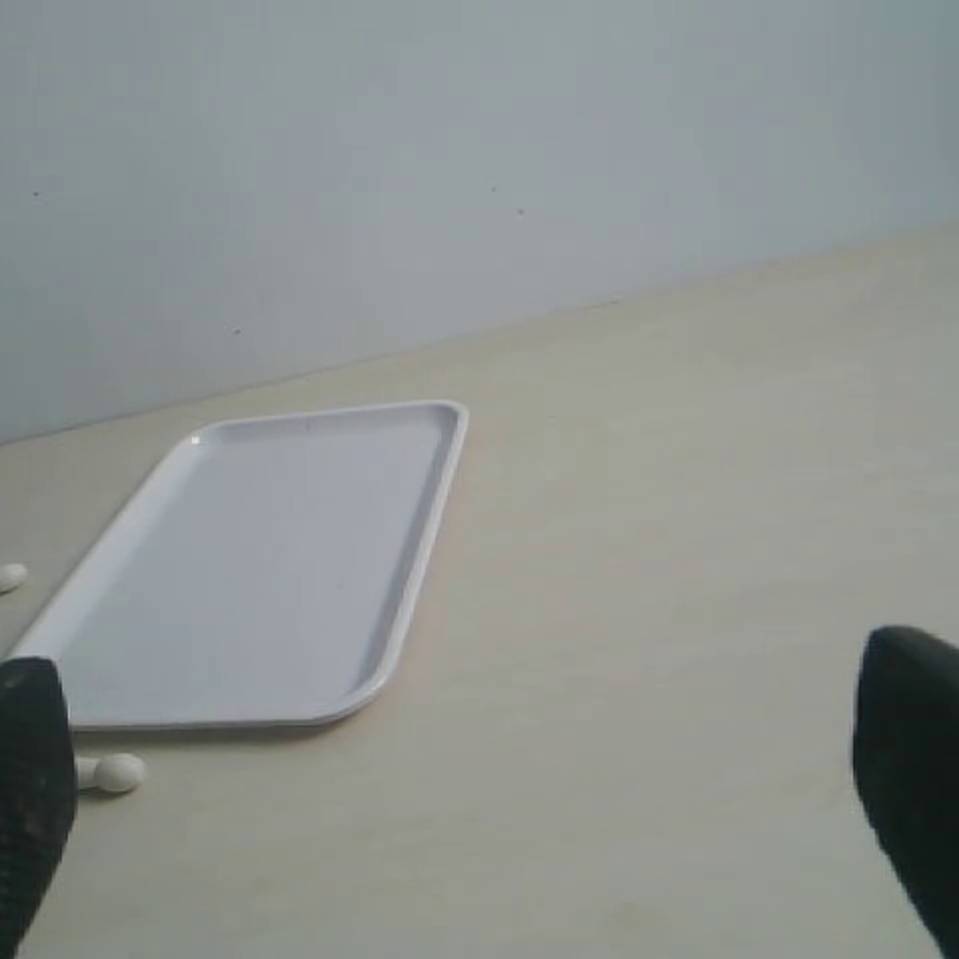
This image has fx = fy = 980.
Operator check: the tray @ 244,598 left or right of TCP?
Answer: Left
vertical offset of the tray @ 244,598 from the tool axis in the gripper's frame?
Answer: 16.9cm down
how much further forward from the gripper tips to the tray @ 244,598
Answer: 32.9cm
